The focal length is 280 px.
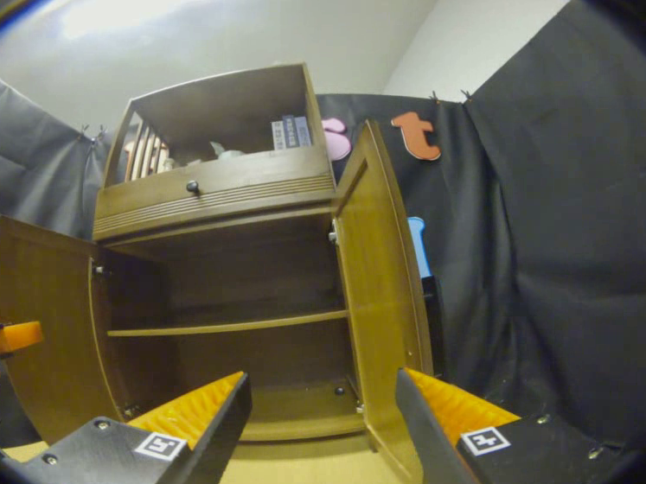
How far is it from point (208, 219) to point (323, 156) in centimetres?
27.9

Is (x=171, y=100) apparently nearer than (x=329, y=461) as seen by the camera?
No

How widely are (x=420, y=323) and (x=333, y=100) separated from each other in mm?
1182

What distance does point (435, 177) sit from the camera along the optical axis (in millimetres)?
1034

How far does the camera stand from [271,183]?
1.769ft

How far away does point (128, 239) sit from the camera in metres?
0.504

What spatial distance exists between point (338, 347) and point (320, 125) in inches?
29.73

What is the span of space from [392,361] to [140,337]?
0.663 m

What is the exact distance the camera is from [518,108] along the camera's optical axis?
2.627 ft

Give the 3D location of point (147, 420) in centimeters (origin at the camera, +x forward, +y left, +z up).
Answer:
(7.3, 7.2, -8.1)

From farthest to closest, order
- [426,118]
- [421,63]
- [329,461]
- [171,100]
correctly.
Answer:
[421,63], [426,118], [171,100], [329,461]

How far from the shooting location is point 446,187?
103.2cm

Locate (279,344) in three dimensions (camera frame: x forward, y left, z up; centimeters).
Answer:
(83.2, 14.0, -37.5)

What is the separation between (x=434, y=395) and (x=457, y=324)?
3.048 feet

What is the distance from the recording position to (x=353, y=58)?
193.5 centimetres

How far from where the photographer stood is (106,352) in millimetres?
428

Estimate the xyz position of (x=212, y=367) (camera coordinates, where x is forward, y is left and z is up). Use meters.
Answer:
(0.782, 0.371, -0.470)

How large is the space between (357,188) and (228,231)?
0.336 m

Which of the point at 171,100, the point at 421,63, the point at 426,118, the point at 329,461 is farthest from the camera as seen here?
the point at 421,63

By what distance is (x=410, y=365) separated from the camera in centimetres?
22.9

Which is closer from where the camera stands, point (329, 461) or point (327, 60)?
point (329, 461)

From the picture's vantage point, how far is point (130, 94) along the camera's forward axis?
162.0cm

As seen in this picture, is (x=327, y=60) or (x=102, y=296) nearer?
(x=102, y=296)
